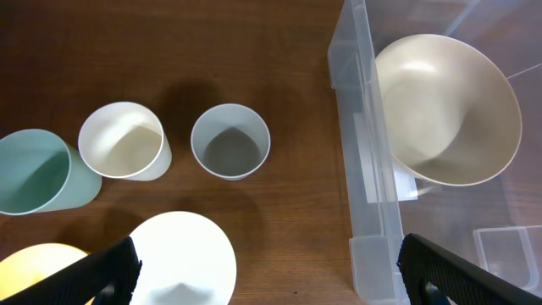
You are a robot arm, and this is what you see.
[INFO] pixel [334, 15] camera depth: 43 cm
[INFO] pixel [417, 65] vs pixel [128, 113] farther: Pixel [417, 65]
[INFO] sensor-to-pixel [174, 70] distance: 38 cm
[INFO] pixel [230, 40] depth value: 40 cm
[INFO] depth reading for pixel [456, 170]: 35 cm
